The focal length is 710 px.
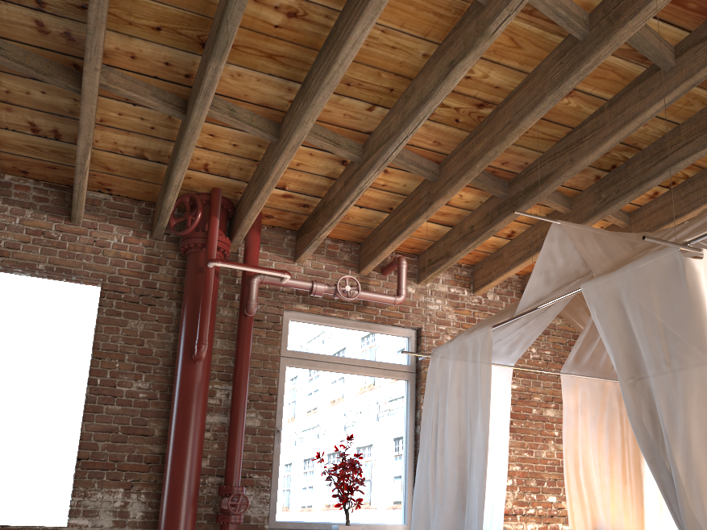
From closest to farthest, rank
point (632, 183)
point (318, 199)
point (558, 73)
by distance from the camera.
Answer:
point (558, 73), point (632, 183), point (318, 199)

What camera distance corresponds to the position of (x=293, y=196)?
18.5 ft

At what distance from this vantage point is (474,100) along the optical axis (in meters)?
4.46

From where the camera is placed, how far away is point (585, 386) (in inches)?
207

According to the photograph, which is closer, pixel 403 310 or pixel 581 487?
pixel 581 487

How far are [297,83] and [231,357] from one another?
2292mm

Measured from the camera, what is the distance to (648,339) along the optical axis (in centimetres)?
299

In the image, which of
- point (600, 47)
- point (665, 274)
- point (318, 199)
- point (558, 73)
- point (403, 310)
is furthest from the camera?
point (403, 310)

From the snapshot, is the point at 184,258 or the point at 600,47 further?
the point at 184,258

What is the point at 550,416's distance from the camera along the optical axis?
660 cm

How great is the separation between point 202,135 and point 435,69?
172 centimetres

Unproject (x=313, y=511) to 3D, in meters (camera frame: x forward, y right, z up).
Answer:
(5.57, -0.32, -1.98)

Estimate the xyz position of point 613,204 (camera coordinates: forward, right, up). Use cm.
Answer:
(508, 185, 43)

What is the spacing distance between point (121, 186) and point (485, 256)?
3.19 metres

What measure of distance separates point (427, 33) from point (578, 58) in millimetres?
808

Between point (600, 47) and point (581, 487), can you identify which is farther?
point (581, 487)

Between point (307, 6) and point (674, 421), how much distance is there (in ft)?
8.80

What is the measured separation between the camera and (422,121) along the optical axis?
4213 millimetres

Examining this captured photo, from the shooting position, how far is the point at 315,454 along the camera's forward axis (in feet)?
18.8

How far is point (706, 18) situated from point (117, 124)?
11.6ft

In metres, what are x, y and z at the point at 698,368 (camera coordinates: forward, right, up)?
(2.74, 1.37, -0.41)

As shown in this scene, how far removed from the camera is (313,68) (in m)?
4.16

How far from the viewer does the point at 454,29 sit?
3.88 m
